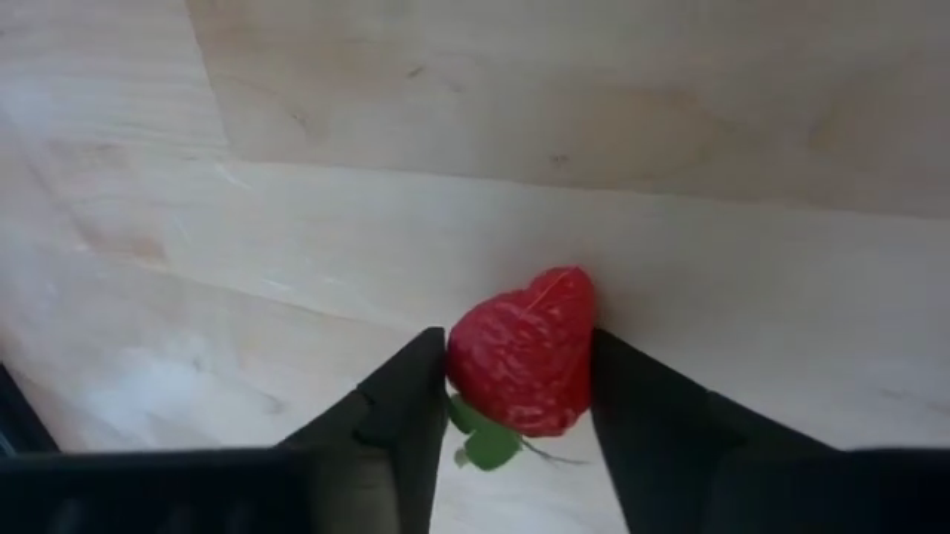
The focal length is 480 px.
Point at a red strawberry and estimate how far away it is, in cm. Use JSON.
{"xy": [520, 340], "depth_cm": 9.1}
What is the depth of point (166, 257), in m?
0.17
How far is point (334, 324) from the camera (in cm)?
14.6
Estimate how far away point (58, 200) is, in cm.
18.6
